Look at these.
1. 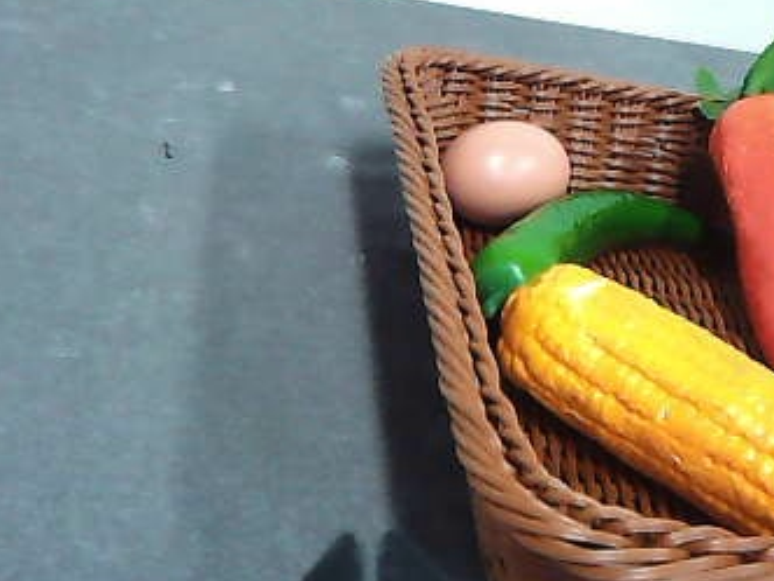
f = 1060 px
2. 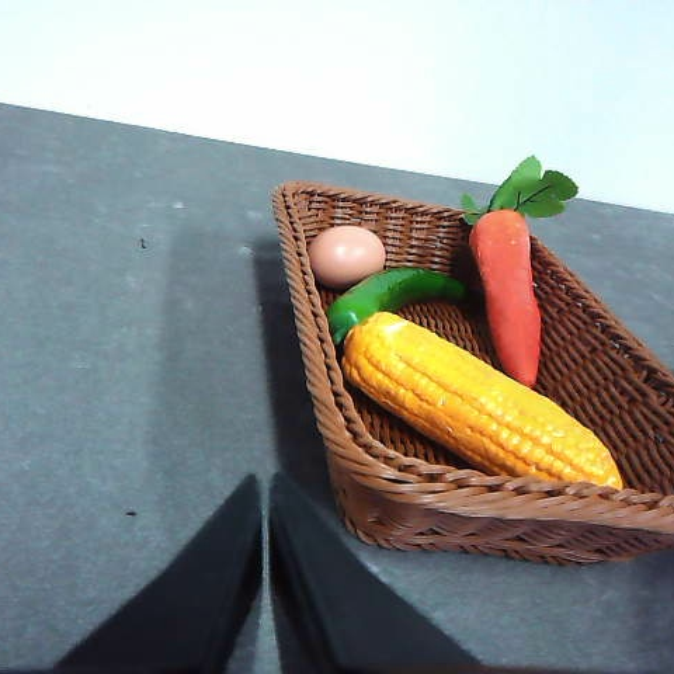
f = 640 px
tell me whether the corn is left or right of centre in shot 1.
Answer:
Right
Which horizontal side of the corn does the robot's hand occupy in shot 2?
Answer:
Left
